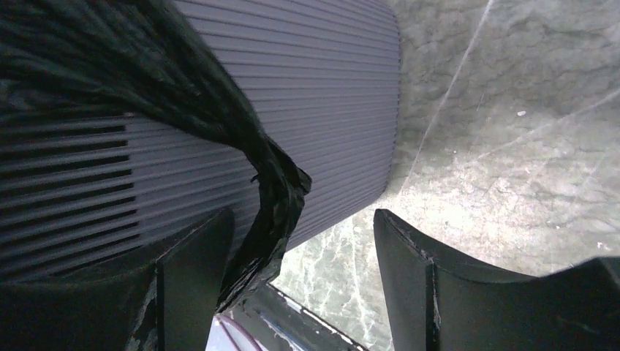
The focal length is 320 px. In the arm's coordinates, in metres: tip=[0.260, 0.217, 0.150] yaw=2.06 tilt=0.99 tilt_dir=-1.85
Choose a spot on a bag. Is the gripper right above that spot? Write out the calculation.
Bag: pixel (108, 58)
Spot straight below the gripper: (303, 213)
Offset right in the image ≈ -0.017 m
Offset up in the image ≈ 0.067 m
Image right, in the arm's axes = (cos(yaw), sin(yaw)) = (cos(2.06), sin(2.06)) = (-0.470, 0.883)
Image up, in the arm's axes = (-sin(yaw), cos(yaw)) = (-0.883, -0.470)
Move = offset right × image right + offset up × image up = -0.017 × (-0.470, 0.883) + 0.067 × (-0.883, -0.470) = (-0.051, -0.047) m
New position = tip + move = (0.260, 0.217) + (-0.051, -0.047) = (0.209, 0.170) m
Length of the move = √((-0.051)² + (-0.047)²) = 0.069 m
Lined up (within 0.02 m)? 0.069 ≥ 0.02, so no
